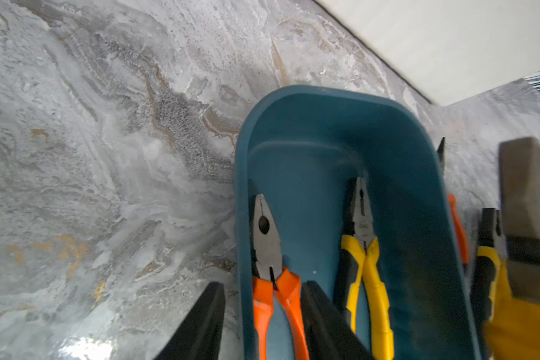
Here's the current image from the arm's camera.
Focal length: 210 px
Is my end effector aligned on the orange pliers at column 266, row 239 inside 0.04 meters? Write 1 for yes and 0 for no.
1
